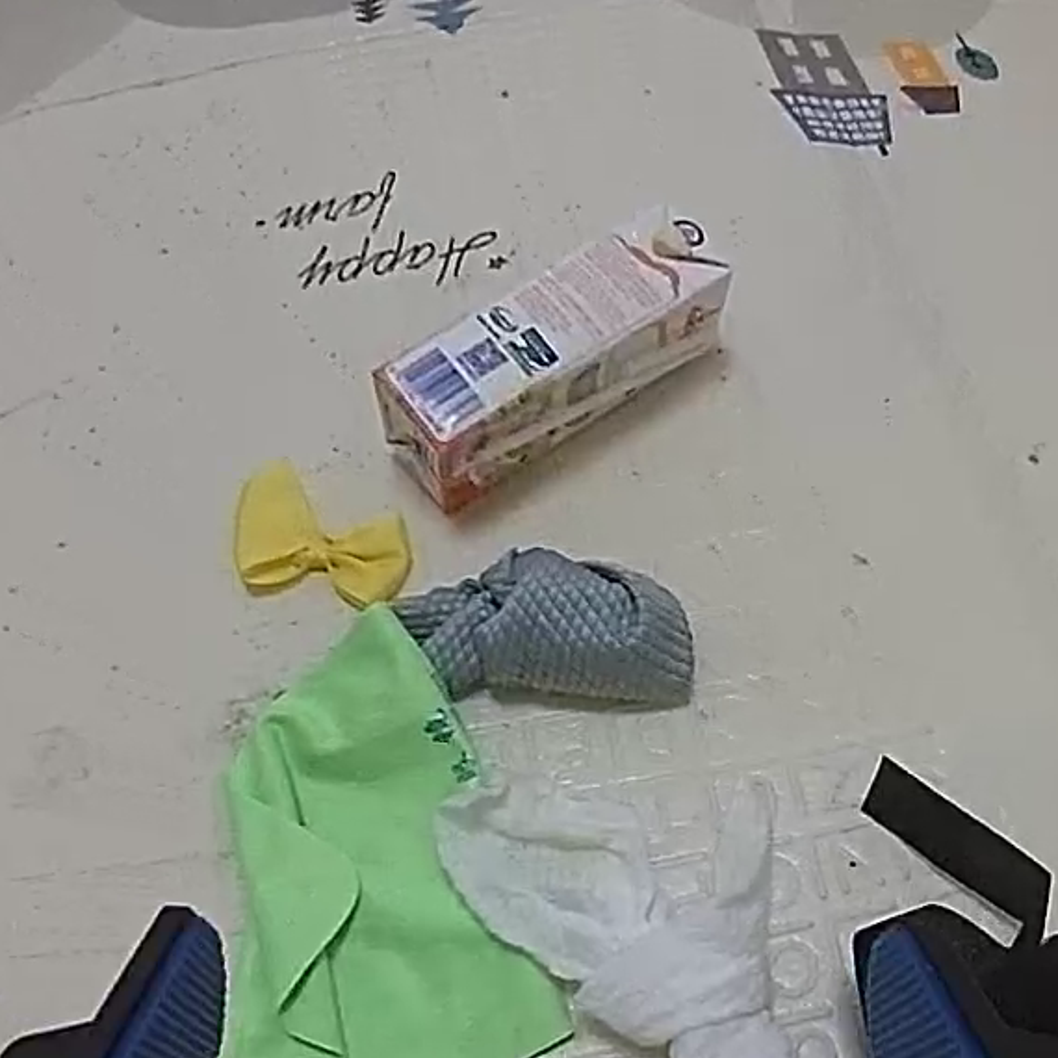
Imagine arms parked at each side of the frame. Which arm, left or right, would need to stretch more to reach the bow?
right
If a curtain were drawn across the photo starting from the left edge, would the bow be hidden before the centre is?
yes
